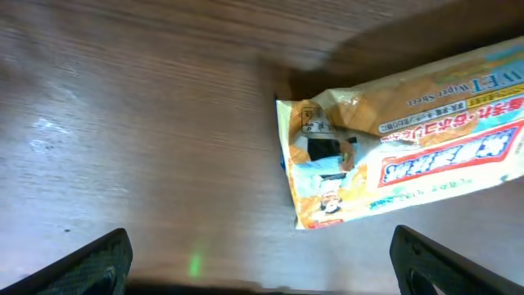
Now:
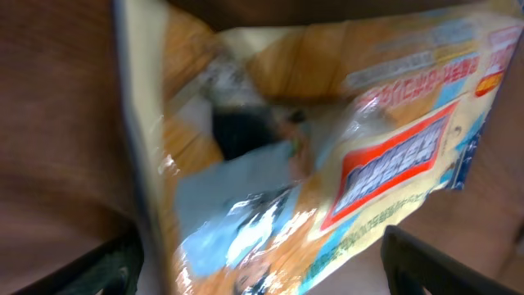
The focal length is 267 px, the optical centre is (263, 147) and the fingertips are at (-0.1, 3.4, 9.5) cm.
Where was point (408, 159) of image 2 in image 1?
[463, 155]
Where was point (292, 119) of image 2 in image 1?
[349, 141]
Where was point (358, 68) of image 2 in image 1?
[385, 119]
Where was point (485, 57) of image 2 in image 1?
out of view
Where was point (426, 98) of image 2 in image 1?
[456, 129]
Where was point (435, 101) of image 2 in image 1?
[473, 128]
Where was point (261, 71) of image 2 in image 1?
[339, 113]
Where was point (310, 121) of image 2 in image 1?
[358, 143]
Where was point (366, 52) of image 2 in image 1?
[399, 108]
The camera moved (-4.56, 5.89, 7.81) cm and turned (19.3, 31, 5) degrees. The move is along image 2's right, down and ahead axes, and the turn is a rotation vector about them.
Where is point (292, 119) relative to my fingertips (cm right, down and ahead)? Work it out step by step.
In image 1: (349, 141)
Lens distortion: small
Without the rotation = (349, 141) rotated by (-19.3, -31, -5) degrees = (203, 234)
Disparity in y = 234 - 119 = 115 px
Pixels from centre = 234 - 147 = 87 px
Depth = (focal length × move down - pixels from centre × move ahead) / disparity = (267 × 5.89 - 87 × 7.81) / 115 = (1572.63 - 679.47) / 115 = 893.16 / 115 = 7.8 cm
Right of the camera = (x - centre x) × depth / focal length = (292 - 263) × 7.8 / 267 = 0.8 cm
Down from the camera = (y - centre y) × depth / focal length = (119 - 147) × 7.8 / 267 = -0.8 cm
From the fingertips = (right, down, depth) - fingertips = (0.8, -0.8, 7.8) - (-0.1, 3.4, 9.5) = (0.9, -4.2, -1.7) cm
Between the fingers? no
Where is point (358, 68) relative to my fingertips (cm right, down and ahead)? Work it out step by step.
In image 1: (385, 119)
Lens distortion: small
Without the rotation = (385, 119) rotated by (-19.3, -31, -5) degrees = (234, 207)
Disparity in y = 207 - 68 = 139 px
Pixels from centre = 207 - 147 = 60 px
Depth = (focal length × move down - pixels from centre × move ahead) / disparity = (267 × 5.89 - 60 × 7.81) / 139 = (1572.63 - 468.6) / 139 = 1104.03 / 139 = 7.9 cm
Right of the camera = (x - centre x) × depth / focal length = (358 - 263) × 7.9 / 267 = 2.8 cm
Down from the camera = (y - centre y) × depth / focal length = (68 - 147) × 7.9 / 267 = -2.3 cm
From the fingertips = (right, down, depth) - fingertips = (2.8, -2.3, 7.9) - (-0.1, 3.4, 9.5) = (2.9, -5.7, -1.6) cm
Between the fingers? no
